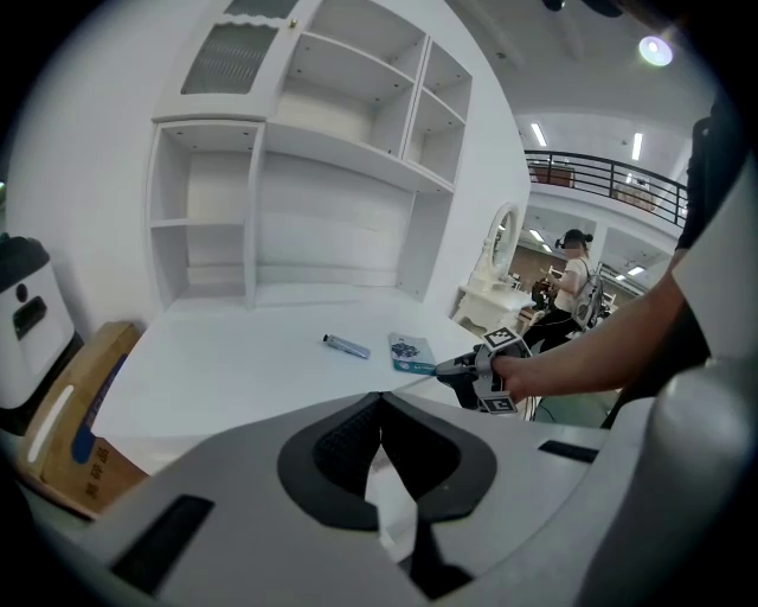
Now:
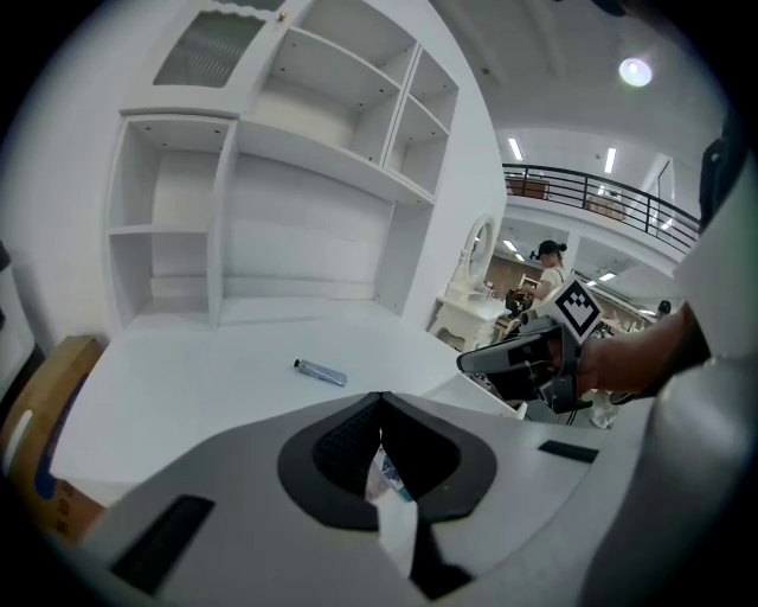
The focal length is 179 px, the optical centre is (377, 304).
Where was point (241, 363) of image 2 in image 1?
[275, 338]
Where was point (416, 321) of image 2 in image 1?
[439, 309]
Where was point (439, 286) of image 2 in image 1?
[462, 275]
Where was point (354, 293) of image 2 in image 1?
[378, 281]
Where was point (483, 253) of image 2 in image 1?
[508, 242]
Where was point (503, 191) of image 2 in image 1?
[527, 179]
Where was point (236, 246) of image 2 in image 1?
[267, 237]
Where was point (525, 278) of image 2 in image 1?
[552, 269]
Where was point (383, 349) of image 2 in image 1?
[404, 330]
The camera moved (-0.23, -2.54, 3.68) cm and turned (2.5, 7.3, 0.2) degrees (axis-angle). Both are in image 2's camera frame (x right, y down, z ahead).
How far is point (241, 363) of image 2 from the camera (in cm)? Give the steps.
In image 1: (275, 338)
Lens distortion: too large to triangulate
Depth: about 31.2 cm
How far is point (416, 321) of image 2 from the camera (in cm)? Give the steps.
In image 1: (439, 309)
Lens distortion: small
Corrected for the turn = (439, 309) rotated by (-2.5, -7.3, -0.2) degrees = (415, 316)
Disparity in y = 316 - 321 = -5 px, too small to triangulate
Depth: about 141.3 cm
